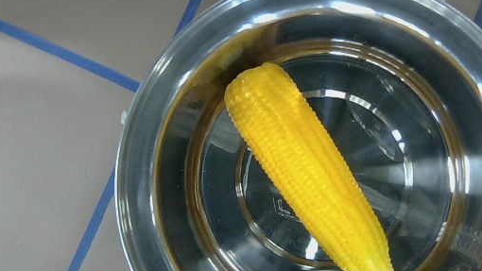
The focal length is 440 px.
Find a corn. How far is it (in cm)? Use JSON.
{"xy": [291, 144], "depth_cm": 28.3}
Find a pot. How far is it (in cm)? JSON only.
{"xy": [423, 107], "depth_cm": 30.5}
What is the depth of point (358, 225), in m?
0.279
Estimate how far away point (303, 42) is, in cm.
30.0
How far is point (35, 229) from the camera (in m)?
0.390
